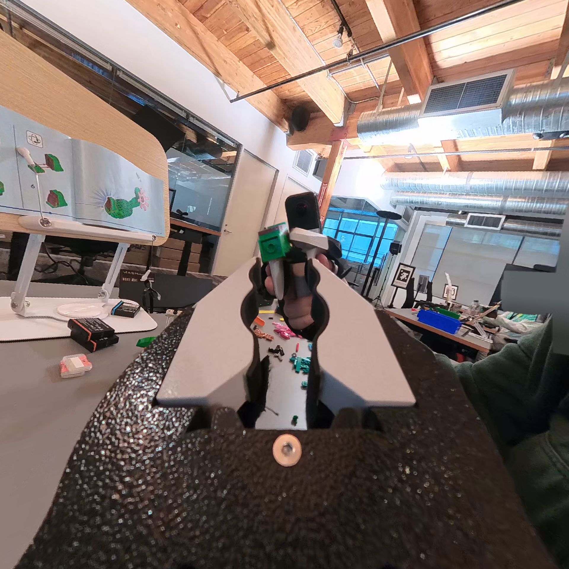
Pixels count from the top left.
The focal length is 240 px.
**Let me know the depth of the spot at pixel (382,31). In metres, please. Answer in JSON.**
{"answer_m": 2.241}

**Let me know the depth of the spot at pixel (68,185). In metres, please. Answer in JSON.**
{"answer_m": 0.351}

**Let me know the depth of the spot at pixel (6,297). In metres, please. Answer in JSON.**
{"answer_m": 0.417}

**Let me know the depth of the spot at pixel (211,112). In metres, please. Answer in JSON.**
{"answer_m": 3.719}

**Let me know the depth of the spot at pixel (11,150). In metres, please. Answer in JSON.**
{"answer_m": 0.294}

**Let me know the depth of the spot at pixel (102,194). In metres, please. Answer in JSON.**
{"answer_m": 0.389}

